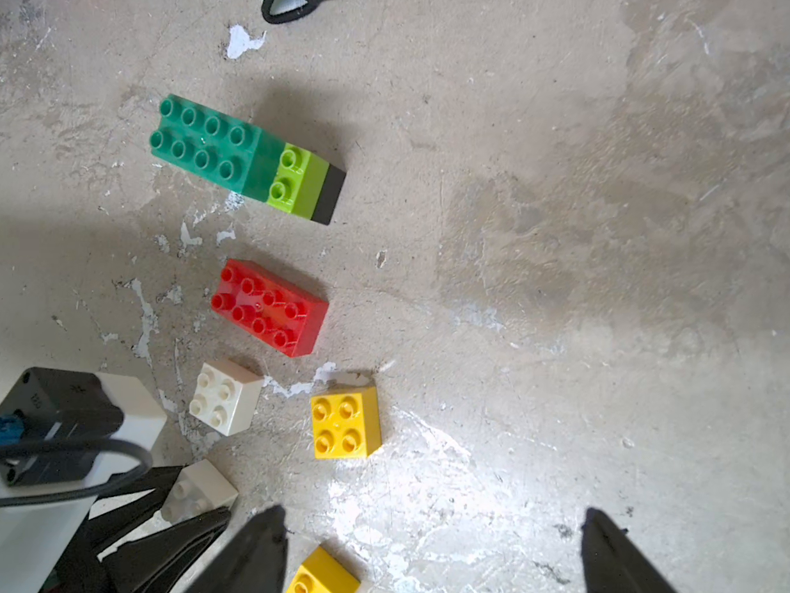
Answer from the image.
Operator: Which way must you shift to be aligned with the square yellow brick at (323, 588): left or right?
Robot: left
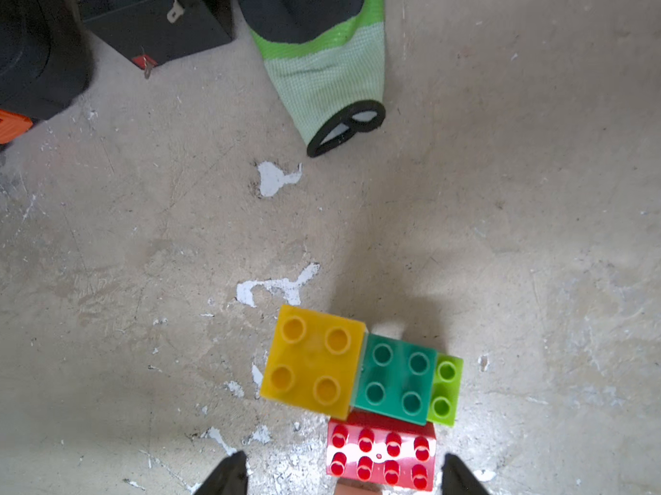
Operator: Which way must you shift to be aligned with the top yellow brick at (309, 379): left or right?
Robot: left
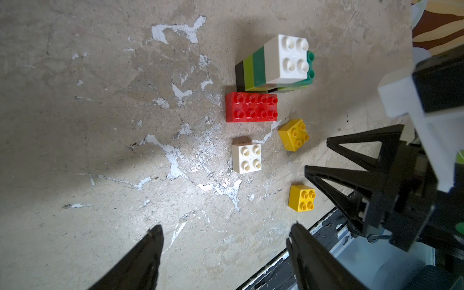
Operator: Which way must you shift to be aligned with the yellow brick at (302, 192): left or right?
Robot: right
